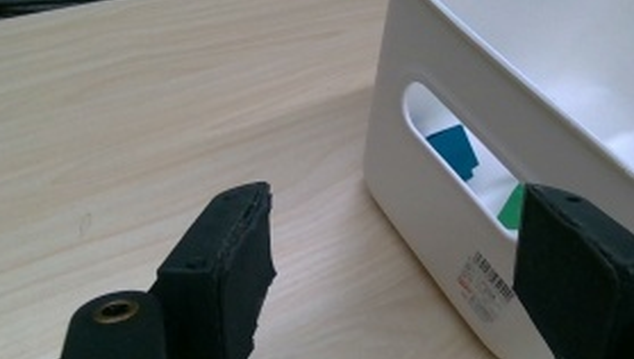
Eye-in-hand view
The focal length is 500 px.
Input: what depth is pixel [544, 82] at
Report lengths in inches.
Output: 15
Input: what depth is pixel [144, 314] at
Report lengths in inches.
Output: 3
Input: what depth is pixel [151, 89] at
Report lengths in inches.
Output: 14
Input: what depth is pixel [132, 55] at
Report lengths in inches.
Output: 15
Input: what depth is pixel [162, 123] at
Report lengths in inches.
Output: 13
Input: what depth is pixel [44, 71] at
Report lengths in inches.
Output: 14
